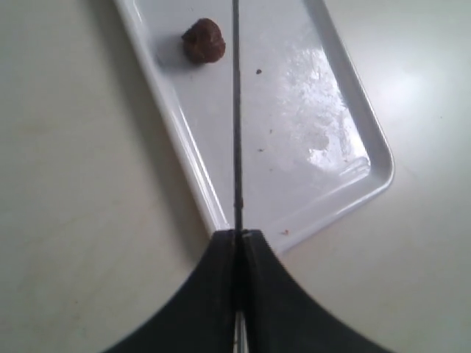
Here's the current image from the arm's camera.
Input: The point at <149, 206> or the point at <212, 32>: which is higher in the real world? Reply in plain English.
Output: It's the point at <212, 32>.
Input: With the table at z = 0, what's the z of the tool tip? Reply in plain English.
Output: I'd estimate 10.4 centimetres.
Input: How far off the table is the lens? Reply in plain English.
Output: The camera is at 21.1 centimetres.
